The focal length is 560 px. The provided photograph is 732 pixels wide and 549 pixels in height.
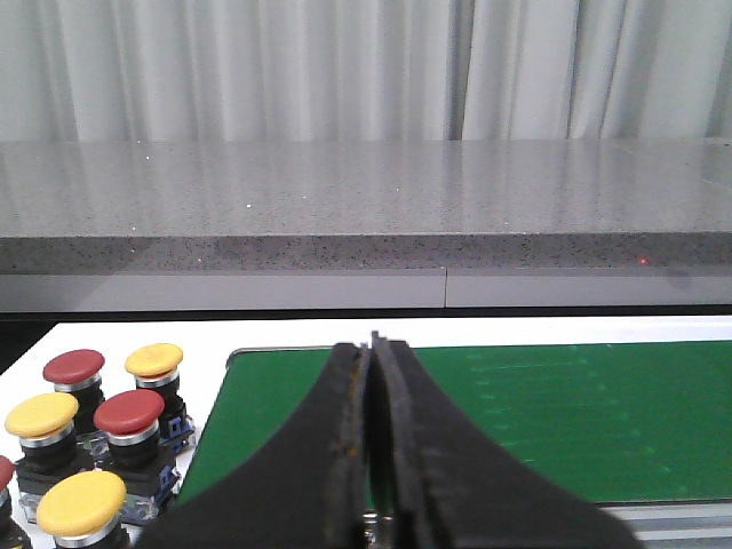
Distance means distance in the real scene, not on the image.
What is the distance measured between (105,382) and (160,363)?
0.144 m

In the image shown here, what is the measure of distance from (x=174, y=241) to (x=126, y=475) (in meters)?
0.283

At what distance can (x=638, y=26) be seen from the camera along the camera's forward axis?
1.008 metres

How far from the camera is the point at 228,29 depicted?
98.7 centimetres

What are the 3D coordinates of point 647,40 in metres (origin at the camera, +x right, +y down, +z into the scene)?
(0.506, -0.380, 1.026)

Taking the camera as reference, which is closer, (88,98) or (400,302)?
(400,302)

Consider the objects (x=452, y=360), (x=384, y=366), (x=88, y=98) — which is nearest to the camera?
(x=384, y=366)

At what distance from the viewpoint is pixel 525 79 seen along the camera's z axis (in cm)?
103.1

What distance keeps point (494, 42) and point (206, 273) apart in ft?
2.293

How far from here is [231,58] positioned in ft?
3.295

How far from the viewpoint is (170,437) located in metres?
0.401

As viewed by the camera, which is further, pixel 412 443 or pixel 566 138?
pixel 566 138

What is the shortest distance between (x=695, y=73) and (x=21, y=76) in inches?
48.33

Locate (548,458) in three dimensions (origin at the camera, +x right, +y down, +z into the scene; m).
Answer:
(0.097, 0.110, 0.304)

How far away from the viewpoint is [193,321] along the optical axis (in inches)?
23.57

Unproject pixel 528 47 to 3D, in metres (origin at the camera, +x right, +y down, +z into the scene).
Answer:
(0.288, -0.363, 1.011)

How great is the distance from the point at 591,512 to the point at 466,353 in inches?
13.83

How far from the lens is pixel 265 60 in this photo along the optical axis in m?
1.010

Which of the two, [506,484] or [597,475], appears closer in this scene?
[506,484]

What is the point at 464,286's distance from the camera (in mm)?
599

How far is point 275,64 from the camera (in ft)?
3.311

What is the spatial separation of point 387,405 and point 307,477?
0.099ft

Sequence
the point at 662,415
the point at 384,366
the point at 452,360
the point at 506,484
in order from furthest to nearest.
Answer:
the point at 452,360 → the point at 662,415 → the point at 384,366 → the point at 506,484
